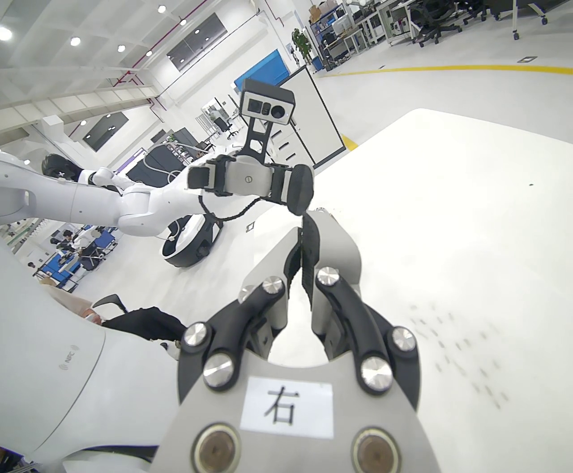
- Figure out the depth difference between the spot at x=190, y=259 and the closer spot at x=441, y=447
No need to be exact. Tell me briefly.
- 214 centimetres, approximately.
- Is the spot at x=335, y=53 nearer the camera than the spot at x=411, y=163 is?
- No
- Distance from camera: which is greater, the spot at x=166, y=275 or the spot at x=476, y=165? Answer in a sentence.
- I'd go with the spot at x=166, y=275.
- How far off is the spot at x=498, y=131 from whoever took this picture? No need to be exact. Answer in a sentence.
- I'd say 37 centimetres.
